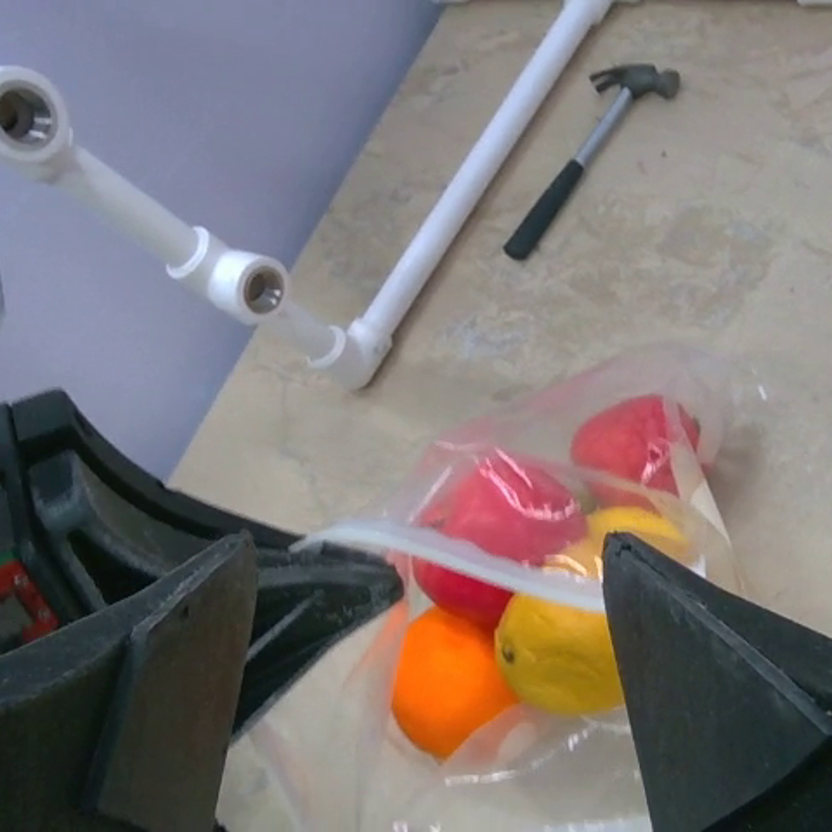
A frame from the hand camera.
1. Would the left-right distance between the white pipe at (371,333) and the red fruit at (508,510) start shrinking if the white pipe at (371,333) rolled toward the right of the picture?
yes
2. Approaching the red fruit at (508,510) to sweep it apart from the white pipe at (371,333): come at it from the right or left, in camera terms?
left
